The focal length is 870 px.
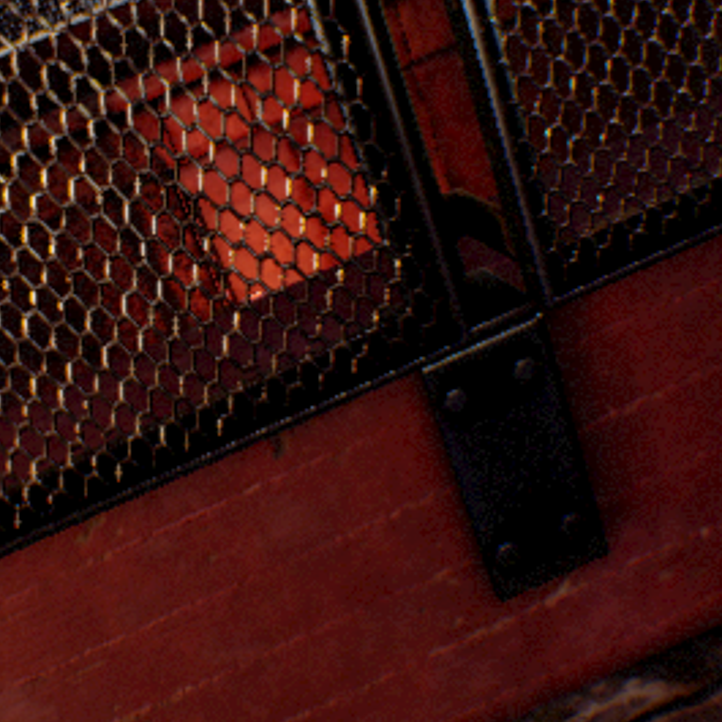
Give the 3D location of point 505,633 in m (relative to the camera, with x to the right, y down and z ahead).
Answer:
(0.28, 0.57, 2.10)

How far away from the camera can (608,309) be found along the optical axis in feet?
6.07

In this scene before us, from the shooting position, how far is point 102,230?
1182 centimetres

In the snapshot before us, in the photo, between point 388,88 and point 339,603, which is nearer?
point 388,88

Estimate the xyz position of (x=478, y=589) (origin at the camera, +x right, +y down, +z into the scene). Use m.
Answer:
(0.22, 0.46, 2.02)

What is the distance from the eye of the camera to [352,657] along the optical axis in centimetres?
198

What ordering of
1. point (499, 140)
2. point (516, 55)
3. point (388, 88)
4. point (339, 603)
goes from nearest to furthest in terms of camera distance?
point (388, 88) < point (499, 140) < point (339, 603) < point (516, 55)

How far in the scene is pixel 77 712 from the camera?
70.7 inches

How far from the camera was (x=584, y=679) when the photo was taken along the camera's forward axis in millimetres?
2236

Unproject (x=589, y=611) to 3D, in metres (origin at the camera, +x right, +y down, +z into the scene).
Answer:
(0.46, 0.52, 2.16)

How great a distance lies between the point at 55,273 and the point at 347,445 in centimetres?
1103

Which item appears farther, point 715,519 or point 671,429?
point 715,519

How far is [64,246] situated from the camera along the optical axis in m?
11.7

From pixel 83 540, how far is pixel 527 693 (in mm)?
1092

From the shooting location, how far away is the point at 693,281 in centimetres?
189

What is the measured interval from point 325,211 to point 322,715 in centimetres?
1137

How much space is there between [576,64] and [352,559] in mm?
12939

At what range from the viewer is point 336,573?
188 centimetres

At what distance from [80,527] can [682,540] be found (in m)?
1.30

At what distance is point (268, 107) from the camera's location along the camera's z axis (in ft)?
39.2

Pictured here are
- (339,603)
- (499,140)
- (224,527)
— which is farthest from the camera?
(339,603)

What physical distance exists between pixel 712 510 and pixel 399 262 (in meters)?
1.08

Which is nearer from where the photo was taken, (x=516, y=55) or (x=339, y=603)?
(x=339, y=603)
